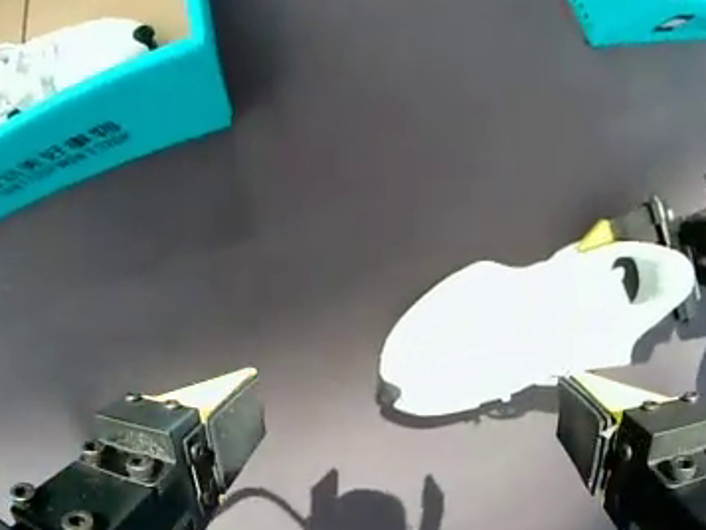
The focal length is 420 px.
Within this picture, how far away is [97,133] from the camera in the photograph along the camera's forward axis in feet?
0.803

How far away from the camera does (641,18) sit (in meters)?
0.310

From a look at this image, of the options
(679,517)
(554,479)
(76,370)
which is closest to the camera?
(679,517)

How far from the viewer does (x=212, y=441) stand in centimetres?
9.1

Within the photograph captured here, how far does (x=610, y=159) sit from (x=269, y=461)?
0.468m

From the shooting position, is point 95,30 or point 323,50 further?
point 323,50

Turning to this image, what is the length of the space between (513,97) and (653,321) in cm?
25.7

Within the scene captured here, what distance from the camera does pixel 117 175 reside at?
32.3cm

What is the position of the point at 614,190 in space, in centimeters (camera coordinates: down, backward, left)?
(-7.7, -39.2, -28.7)

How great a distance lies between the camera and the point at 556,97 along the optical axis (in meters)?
0.380

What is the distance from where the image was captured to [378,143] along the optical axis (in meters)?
0.354

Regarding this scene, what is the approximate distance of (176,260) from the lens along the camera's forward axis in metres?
0.332

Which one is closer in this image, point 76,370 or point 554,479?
point 76,370

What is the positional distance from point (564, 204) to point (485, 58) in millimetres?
171

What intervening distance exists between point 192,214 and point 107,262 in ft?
0.300

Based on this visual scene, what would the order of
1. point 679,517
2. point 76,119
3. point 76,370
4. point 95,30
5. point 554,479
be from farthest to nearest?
point 554,479, point 76,370, point 95,30, point 76,119, point 679,517

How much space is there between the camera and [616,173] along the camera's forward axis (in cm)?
39.2

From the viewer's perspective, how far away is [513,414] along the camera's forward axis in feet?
1.235

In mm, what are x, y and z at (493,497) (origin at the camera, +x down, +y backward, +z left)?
(250, -375, -137)

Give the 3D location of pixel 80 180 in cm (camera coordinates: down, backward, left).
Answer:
(-6.6, -31.3, 24.8)

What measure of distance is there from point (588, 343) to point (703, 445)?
27.6cm

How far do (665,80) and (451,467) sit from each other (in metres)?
0.556
